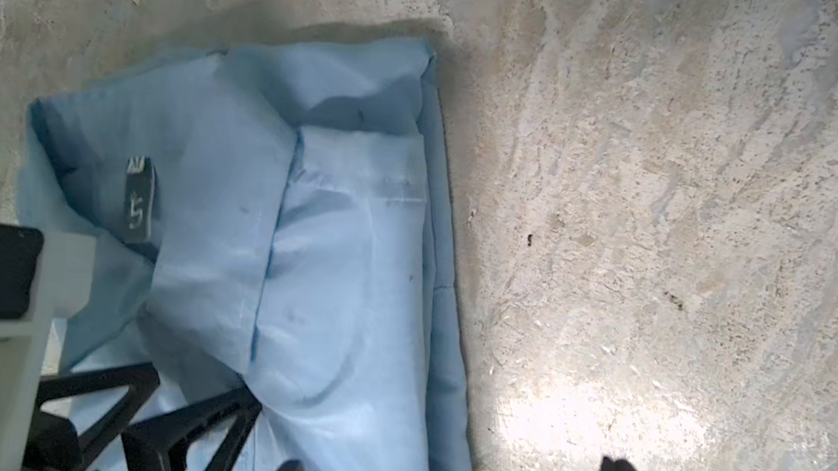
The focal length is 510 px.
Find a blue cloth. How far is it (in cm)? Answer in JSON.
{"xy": [287, 287], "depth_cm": 22.5}
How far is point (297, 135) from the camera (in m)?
0.22
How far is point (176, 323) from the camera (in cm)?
24.5
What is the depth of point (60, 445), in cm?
19.1
